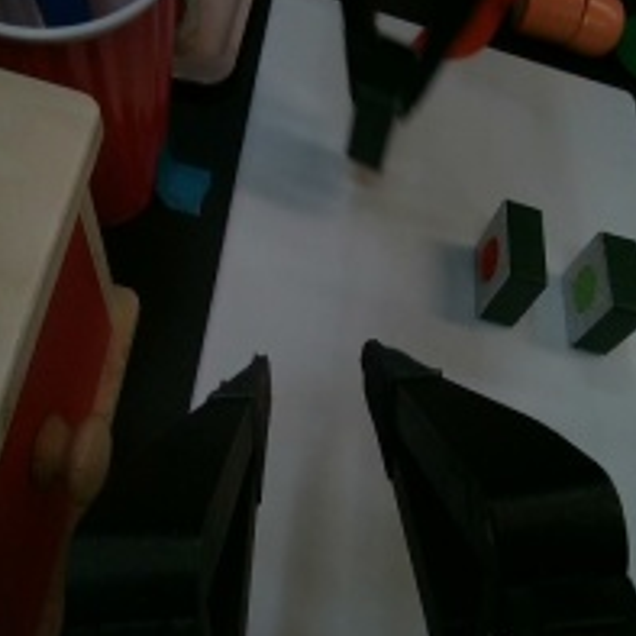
how about point (385,518), is it farther than 100mm from the camera
Write 1 for yes and 0 for no.
1
Who's farther from the camera here, the point located at (379,327) or the point located at (566,4)?
the point located at (566,4)
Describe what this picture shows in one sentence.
Two black gripper jaws reach over a white surface with two dark green-sided blocks marked with a red dot and a green dot, while a red cup and a red and pale wooden object stand to the left.
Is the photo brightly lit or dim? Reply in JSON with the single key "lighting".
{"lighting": "dim"}
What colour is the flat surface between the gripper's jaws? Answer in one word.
White
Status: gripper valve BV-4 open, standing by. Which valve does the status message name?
The status message names valve BV-4.
